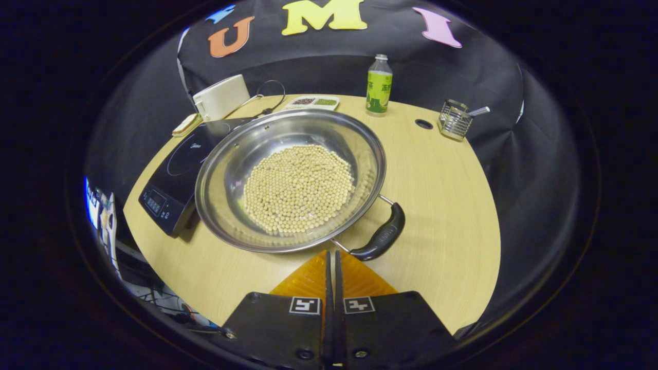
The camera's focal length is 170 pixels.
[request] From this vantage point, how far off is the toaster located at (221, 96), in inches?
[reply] approx. 15.8 inches
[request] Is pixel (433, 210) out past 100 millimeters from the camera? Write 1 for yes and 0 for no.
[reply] 1
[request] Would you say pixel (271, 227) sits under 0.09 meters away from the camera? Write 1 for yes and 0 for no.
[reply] 0
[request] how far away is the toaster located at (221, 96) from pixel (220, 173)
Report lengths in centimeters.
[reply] approx. 45.1 centimeters
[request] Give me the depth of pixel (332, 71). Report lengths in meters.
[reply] approx. 0.506 meters
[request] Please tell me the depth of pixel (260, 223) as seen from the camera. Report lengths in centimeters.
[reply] approx. 20.4 centimeters
